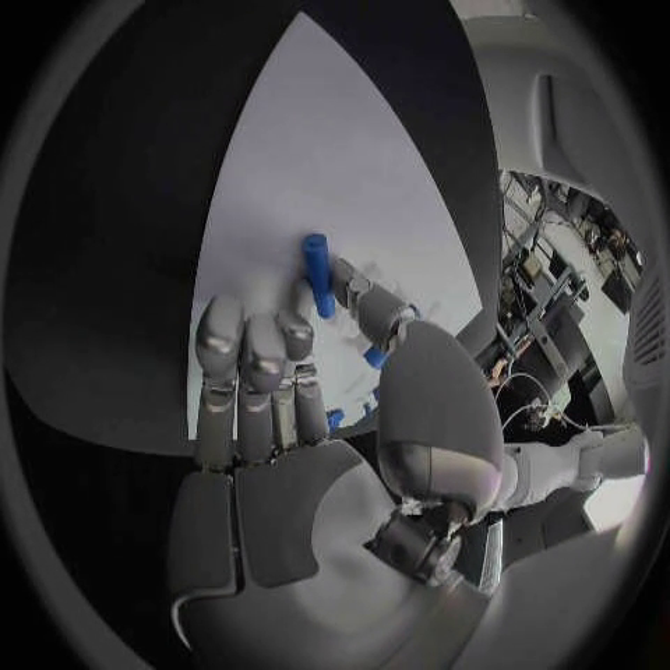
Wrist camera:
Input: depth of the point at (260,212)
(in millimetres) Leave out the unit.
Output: 87
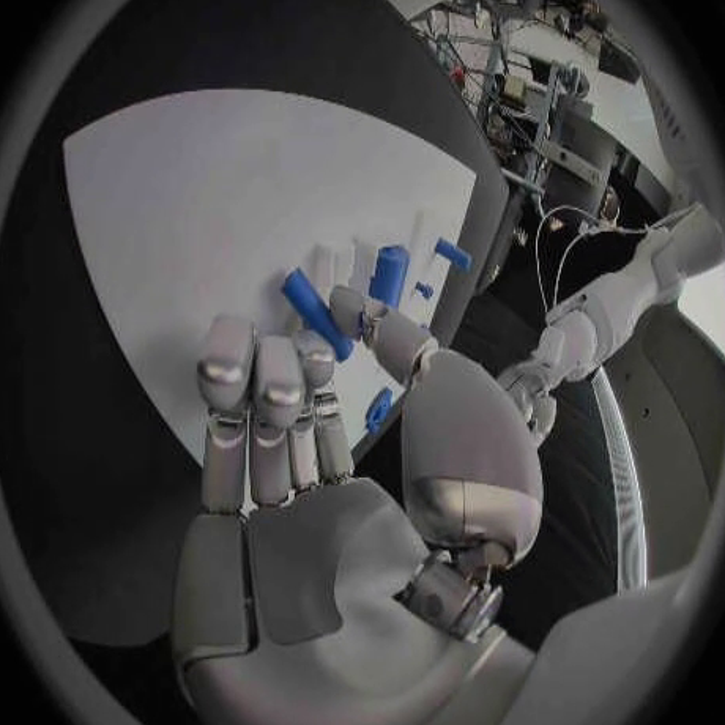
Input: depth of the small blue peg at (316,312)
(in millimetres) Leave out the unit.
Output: 118
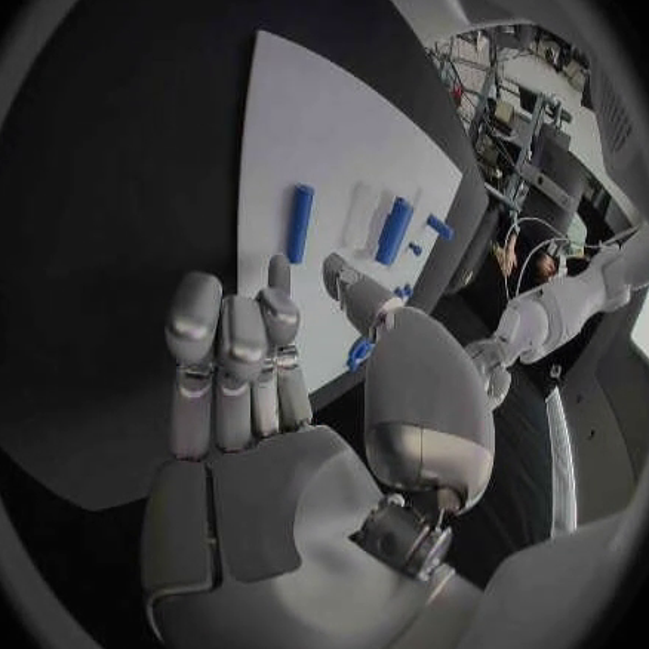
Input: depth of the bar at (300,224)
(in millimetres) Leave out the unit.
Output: 137
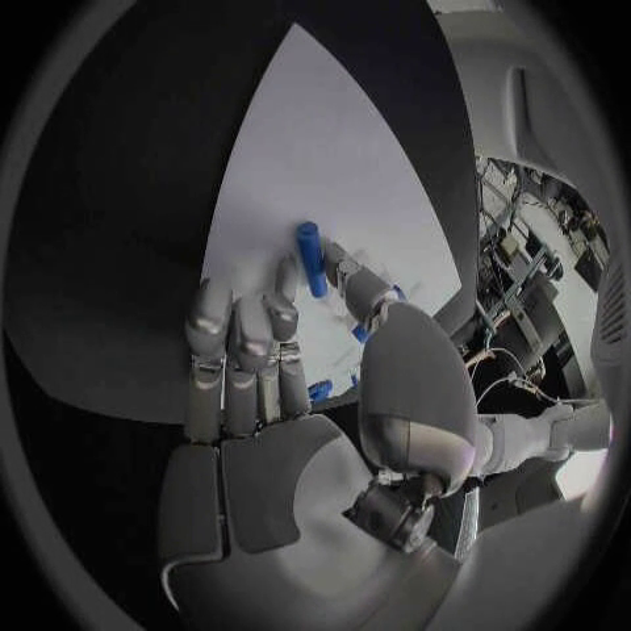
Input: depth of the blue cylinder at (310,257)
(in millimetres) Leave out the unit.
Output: 115
